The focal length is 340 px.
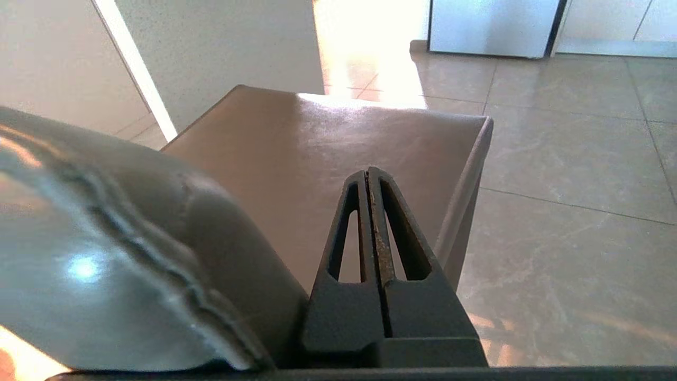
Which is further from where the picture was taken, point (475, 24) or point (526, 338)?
point (475, 24)

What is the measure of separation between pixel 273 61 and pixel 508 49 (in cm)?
152.5

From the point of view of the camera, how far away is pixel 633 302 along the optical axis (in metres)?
0.831

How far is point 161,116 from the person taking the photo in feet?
2.158

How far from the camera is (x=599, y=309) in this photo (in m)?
0.827

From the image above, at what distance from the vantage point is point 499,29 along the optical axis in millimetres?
1800

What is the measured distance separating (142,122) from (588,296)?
6.548ft

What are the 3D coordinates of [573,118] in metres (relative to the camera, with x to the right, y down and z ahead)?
(1.021, -0.324, 1.478)

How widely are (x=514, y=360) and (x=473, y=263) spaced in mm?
269

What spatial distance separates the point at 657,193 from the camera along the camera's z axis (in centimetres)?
110.0

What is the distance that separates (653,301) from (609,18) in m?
1.474

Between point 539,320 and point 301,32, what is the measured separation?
0.976m

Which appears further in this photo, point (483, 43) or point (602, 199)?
point (483, 43)

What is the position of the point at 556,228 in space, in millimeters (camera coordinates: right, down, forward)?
(658, 109, 1030)

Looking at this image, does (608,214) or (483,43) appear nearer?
(608,214)

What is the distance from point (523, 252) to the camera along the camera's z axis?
3.194ft

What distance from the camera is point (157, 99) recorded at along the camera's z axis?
62.8 cm

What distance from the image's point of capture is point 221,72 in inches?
28.99

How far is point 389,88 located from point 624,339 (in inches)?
57.02

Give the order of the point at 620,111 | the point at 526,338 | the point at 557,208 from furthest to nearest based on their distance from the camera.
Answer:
the point at 620,111
the point at 557,208
the point at 526,338

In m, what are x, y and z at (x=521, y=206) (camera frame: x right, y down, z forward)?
(0.593, 0.047, 1.112)

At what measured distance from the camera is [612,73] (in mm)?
1765

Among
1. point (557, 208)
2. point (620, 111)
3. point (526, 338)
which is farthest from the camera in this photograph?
point (620, 111)
